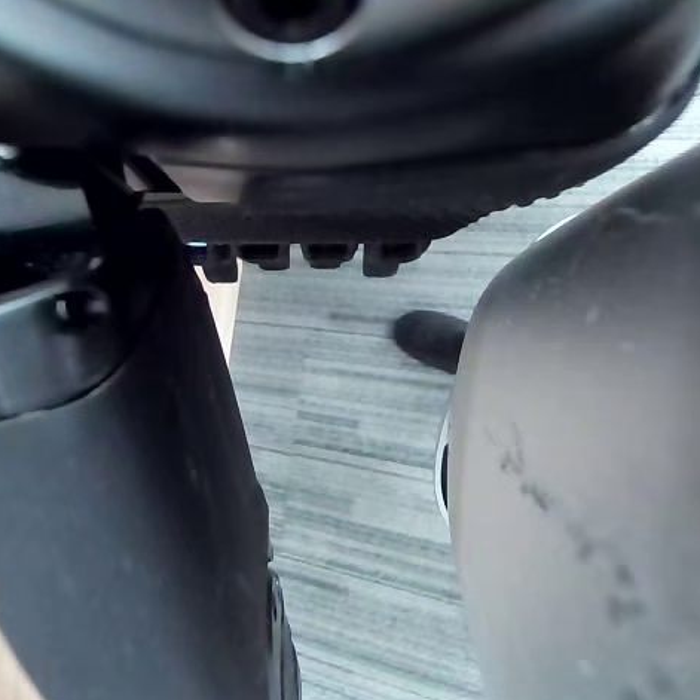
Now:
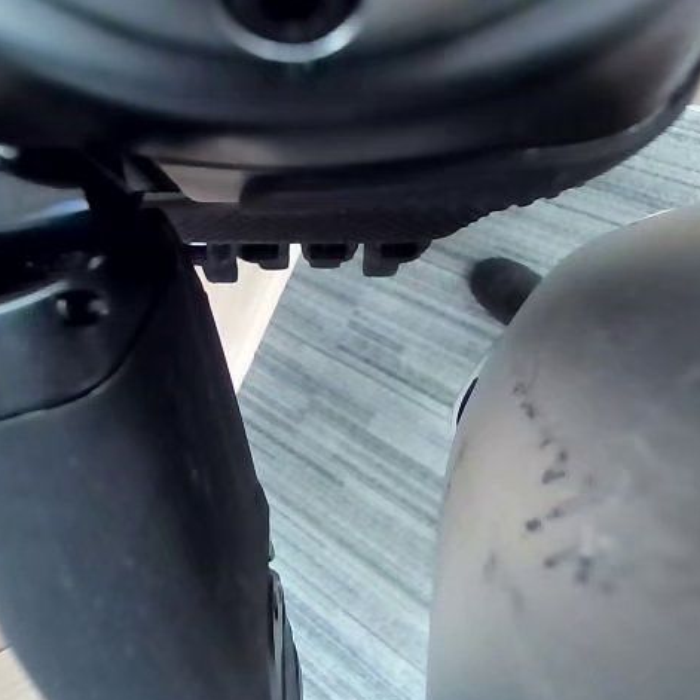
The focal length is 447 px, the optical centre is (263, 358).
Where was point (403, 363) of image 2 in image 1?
[363, 437]
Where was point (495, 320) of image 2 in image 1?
[433, 368]
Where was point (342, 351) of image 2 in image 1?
[300, 445]
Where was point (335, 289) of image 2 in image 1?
[274, 385]
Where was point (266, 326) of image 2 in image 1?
hidden
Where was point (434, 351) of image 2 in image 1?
[388, 416]
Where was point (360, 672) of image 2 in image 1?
out of view
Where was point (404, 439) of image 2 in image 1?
[393, 516]
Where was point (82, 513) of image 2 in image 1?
moved
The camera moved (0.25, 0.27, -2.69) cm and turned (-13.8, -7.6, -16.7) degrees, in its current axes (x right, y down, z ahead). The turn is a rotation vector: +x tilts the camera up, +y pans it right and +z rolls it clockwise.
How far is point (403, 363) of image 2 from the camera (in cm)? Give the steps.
Same point in image 1: (363, 437)
Lens distortion: small
Without the rotation = (363, 437) rotated by (13.8, 7.6, 16.7) degrees = (412, 365)
Disparity in x = 412 - 403 = 9 px, too small to triangulate
Estimated depth: about 57.3 cm
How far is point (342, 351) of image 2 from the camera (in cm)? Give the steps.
Same point in image 1: (300, 445)
Lens distortion: small
Without the rotation = (300, 445) rotated by (13.8, 7.6, 16.7) degrees = (348, 354)
Disparity in x = 348 - 342 = 6 px, too small to triangulate
Estimated depth: about 61.5 cm
